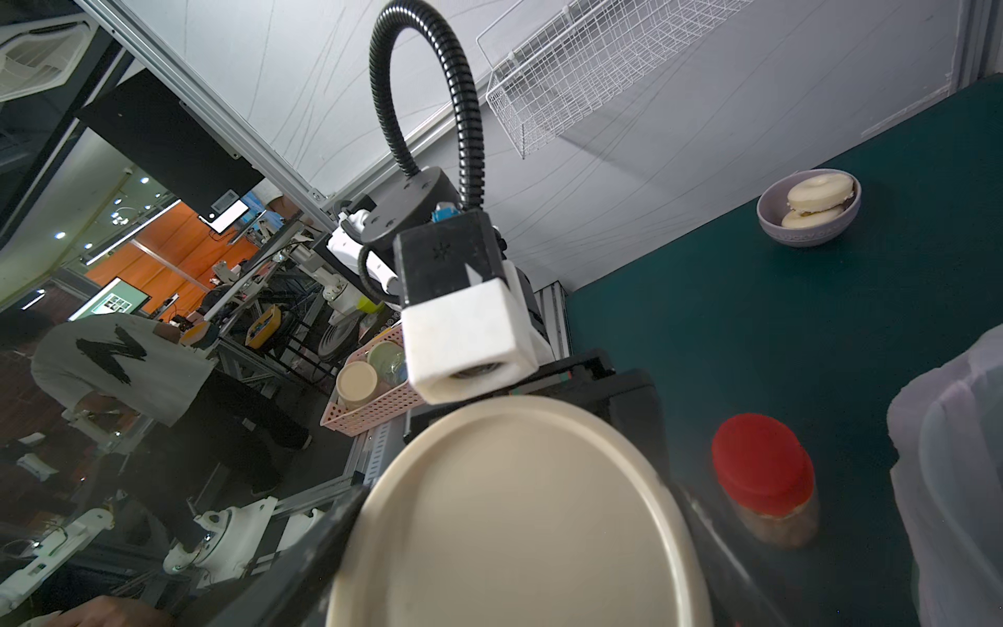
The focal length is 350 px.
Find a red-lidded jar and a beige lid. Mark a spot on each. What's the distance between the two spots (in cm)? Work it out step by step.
Red-lidded jar: at (764, 468), depth ≈ 28.5 cm
Beige lid: at (520, 523), depth ≈ 9.4 cm
Difference in the image plane ≈ 21.3 cm
Depth difference = 28.5 − 9.4 = 19.1 cm
Total distance = √(difference in the image plane² + depth difference²) = √(21.3² + 19.1²) = 28.6 cm
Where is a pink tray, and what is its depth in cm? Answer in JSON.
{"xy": [392, 403], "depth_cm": 80.5}
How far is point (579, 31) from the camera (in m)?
0.52
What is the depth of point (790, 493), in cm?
27.2
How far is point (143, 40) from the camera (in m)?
0.52
